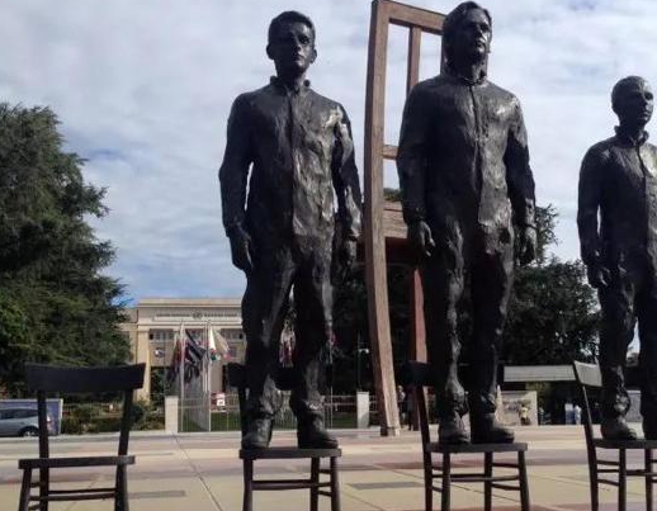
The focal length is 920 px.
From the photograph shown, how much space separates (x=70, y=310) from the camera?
140 ft

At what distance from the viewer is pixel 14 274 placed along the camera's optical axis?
43.2 meters

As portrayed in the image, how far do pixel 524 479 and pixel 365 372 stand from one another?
4073 centimetres

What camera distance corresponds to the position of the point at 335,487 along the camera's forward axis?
444 cm

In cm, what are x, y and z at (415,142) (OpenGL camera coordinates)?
(49, 63, -516)

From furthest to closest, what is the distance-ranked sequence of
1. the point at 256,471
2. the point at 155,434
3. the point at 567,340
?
the point at 567,340, the point at 155,434, the point at 256,471

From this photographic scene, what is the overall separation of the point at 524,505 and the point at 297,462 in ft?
27.0

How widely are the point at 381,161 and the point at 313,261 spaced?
53.4 ft

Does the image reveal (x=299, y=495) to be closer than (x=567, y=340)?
Yes

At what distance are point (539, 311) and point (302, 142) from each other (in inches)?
1471

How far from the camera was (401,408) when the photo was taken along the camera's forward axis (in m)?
31.0

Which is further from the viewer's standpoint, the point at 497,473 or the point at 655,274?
the point at 497,473

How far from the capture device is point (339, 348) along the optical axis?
4234cm

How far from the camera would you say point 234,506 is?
25.9 ft

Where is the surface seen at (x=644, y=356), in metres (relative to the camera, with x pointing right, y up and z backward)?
(2.01, -0.64, -5.73)

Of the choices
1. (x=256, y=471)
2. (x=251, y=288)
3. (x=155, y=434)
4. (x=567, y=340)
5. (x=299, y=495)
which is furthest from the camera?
(x=567, y=340)

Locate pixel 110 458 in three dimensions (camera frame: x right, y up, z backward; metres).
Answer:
(-0.99, -0.93, -4.22)

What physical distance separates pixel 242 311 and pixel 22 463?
1317 mm

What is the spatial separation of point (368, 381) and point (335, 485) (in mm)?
40882

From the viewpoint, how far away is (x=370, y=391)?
39.8 meters

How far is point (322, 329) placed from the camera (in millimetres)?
4978

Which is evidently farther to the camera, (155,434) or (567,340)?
(567,340)

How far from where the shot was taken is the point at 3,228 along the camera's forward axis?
138 feet
